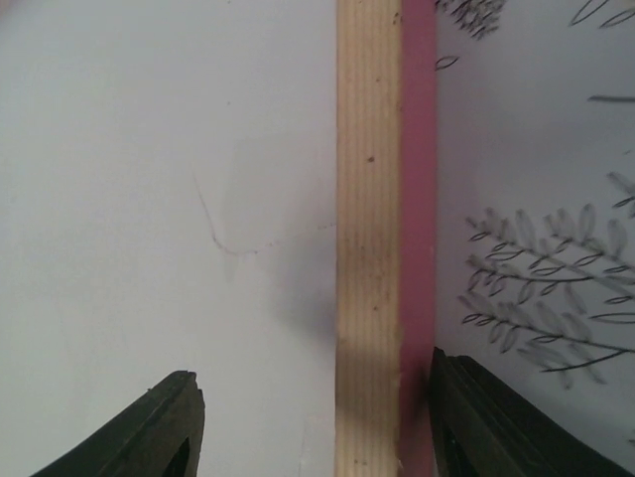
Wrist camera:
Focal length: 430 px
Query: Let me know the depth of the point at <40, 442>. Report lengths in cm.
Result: 22.5
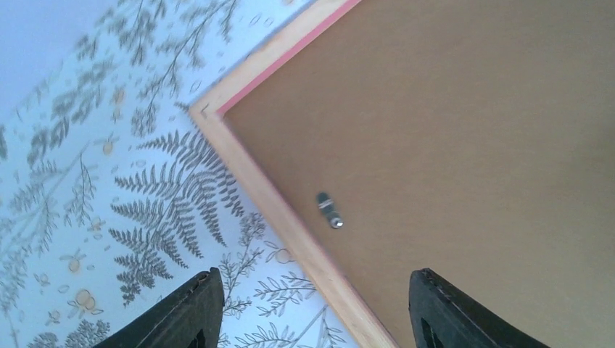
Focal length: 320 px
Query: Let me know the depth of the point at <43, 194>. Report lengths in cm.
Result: 24.2
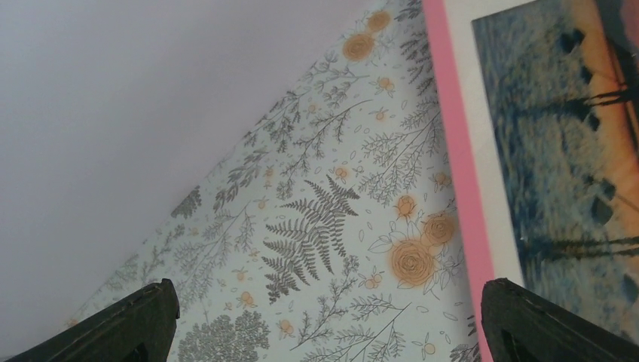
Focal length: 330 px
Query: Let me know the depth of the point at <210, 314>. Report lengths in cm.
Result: 39.1
